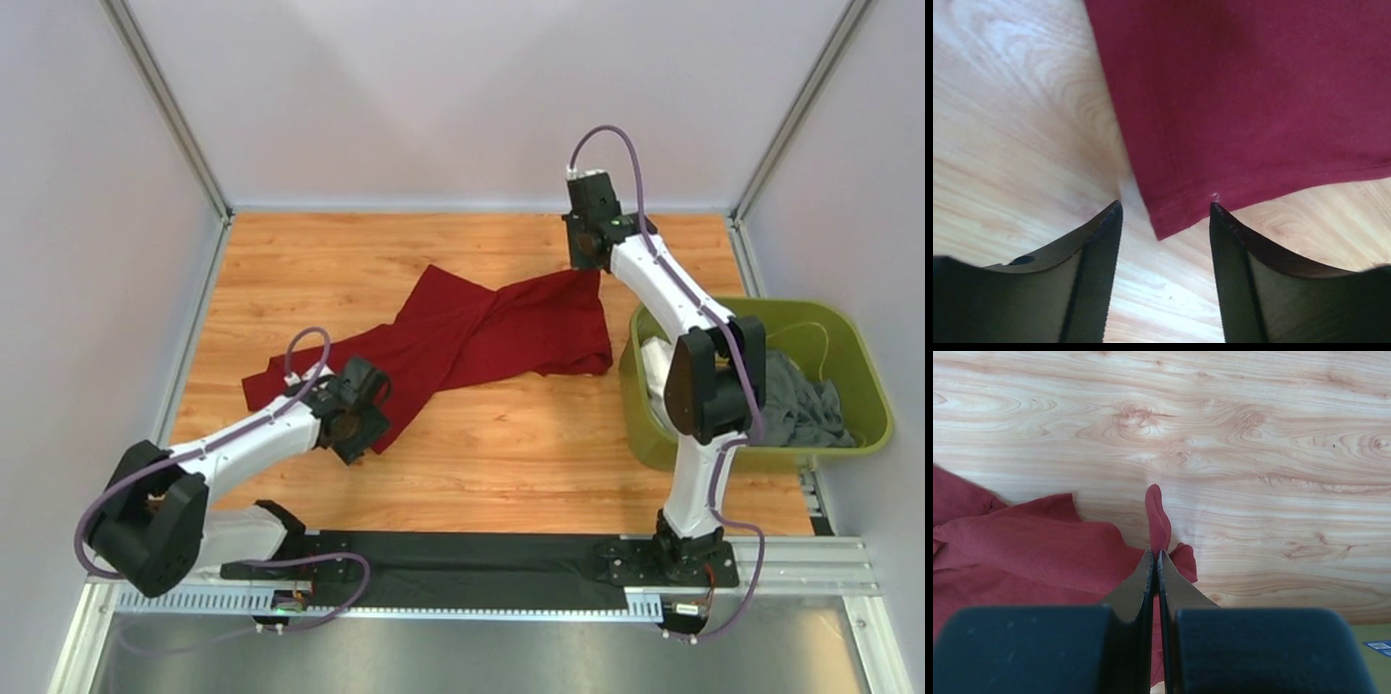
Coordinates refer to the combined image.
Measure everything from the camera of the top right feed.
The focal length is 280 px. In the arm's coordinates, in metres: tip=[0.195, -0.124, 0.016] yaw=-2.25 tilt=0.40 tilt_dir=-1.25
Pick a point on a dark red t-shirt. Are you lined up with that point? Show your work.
Dark red t-shirt: at (1248, 100)
Spot straight below the gripper: (1161, 201)
Offset right in the picture: about 0.042 m
Offset up in the picture: about 0.056 m
Picture right, in the arm's axes = (cos(yaw), sin(yaw)) = (cos(-2.25), sin(-2.25)) = (-0.628, -0.778)
Picture up, in the arm's axes = (-sin(yaw), cos(yaw)) = (0.778, -0.628)
Move = offset right * picture right + offset up * picture up = 0.042 * (-0.628, -0.778) + 0.056 * (0.778, -0.628) = (0.017, -0.068) m
Target = tip + move = (0.195, -0.124) + (0.017, -0.068) = (0.212, -0.192) m
Distance to move = sqrt(0.017^2 + (-0.068)^2) = 0.070 m
Lined up (within 0.02 m)? 0.070 >= 0.02, so no
